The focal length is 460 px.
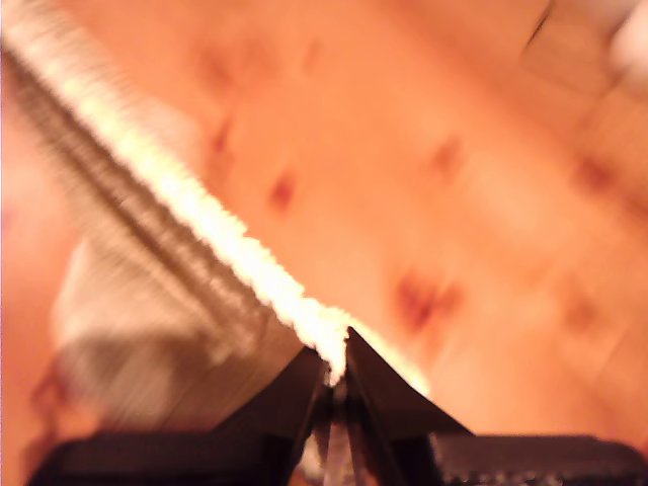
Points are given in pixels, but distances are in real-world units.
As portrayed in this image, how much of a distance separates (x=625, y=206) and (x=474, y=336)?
21.1 cm

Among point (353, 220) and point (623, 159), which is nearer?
point (353, 220)

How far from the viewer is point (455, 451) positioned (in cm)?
5.5

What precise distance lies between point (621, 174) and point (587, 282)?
130 mm

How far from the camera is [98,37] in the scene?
38.1cm

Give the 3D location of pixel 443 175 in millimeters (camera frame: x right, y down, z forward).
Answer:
(98, -58, 397)

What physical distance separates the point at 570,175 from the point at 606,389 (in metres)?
0.189

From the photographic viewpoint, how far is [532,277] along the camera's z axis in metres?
0.373

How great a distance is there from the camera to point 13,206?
31.1 centimetres

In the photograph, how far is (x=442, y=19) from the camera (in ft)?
1.556

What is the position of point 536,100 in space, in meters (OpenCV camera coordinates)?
(0.202, -0.140, 0.455)

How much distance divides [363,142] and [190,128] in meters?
0.142

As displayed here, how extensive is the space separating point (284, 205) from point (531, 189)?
0.221m

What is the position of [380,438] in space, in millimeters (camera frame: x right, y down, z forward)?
(9, 34, 80)

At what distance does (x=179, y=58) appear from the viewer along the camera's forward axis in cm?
38.9

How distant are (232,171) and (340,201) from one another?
0.287ft

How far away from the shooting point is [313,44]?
0.426 metres

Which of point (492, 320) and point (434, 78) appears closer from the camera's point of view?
point (492, 320)

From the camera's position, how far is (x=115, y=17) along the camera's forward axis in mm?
393

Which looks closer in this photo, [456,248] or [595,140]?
[456,248]

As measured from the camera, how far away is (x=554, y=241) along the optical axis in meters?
0.392
